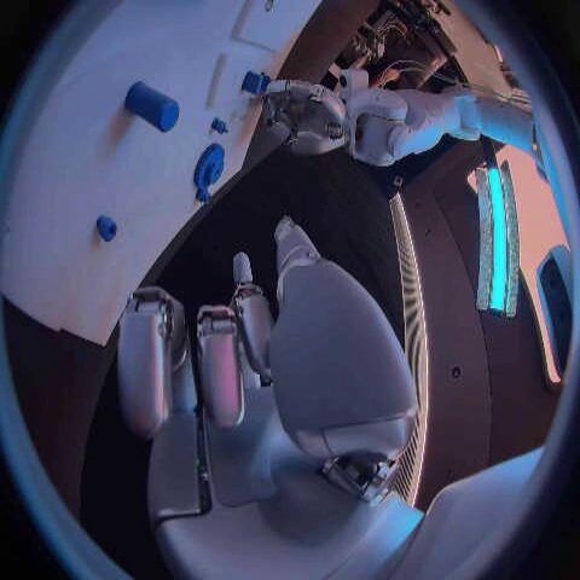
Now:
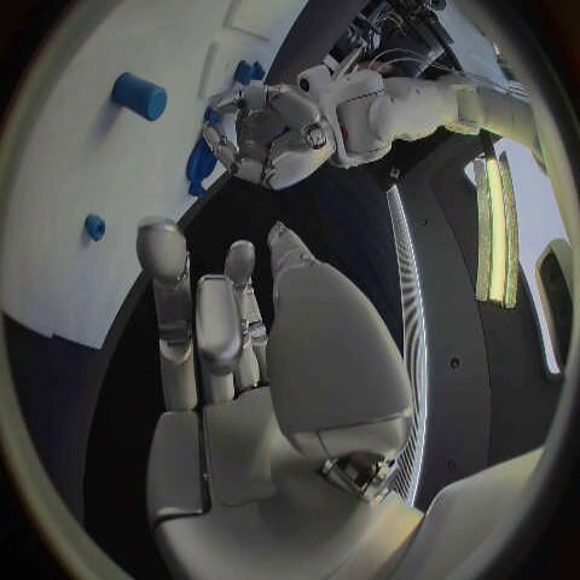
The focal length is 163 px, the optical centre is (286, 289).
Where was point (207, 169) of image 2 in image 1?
[214, 176]
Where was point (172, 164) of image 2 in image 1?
[181, 171]
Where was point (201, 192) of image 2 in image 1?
[207, 198]
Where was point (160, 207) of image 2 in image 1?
[168, 211]
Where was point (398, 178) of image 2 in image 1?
[401, 186]
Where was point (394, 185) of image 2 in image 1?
[398, 194]
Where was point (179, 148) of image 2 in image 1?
[188, 155]
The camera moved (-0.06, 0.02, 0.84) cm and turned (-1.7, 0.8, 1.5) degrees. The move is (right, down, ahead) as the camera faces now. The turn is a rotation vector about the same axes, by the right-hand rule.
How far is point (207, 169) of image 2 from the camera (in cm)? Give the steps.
Match in image 1: (214, 176)
Lens distortion: too large to triangulate
Depth ≈ 19.9 cm
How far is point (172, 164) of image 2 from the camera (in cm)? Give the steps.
Match in image 1: (181, 171)
Lens distortion: too large to triangulate
Depth ≈ 14.3 cm
